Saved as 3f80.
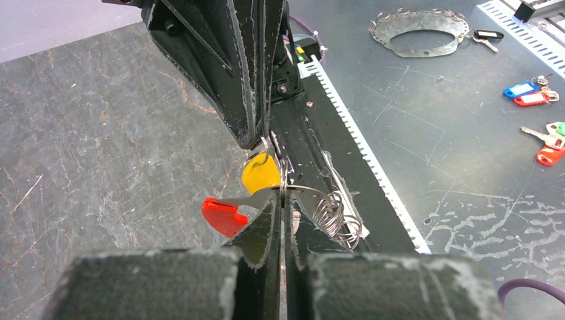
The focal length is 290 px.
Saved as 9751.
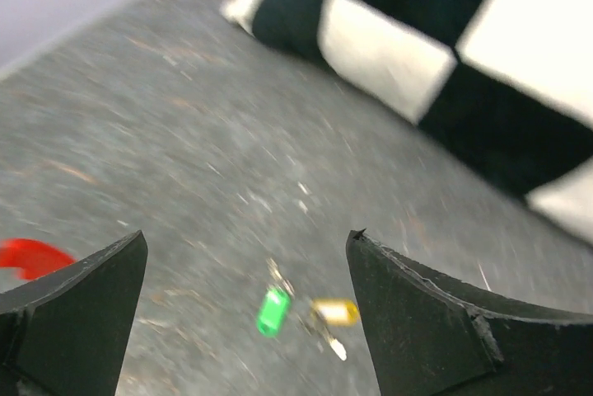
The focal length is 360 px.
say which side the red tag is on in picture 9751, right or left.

left

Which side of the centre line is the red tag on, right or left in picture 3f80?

right

